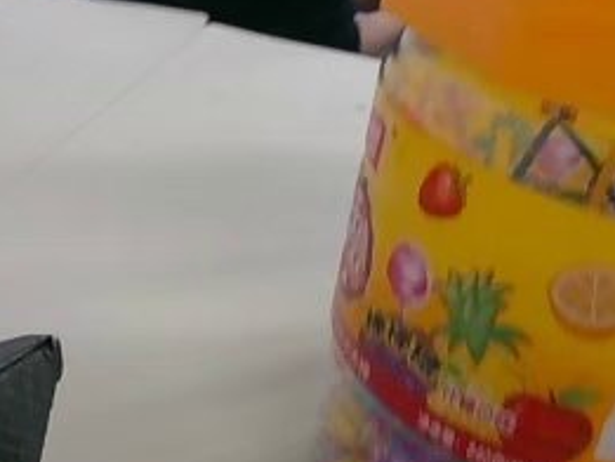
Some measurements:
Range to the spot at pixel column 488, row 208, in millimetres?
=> 205 mm, roughly.
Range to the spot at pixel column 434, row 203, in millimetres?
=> 215 mm, roughly.
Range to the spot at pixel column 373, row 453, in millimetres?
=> 253 mm, roughly.
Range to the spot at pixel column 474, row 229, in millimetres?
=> 208 mm, roughly.
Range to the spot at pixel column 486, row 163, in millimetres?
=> 203 mm, roughly.
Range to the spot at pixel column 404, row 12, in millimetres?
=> 224 mm, roughly.
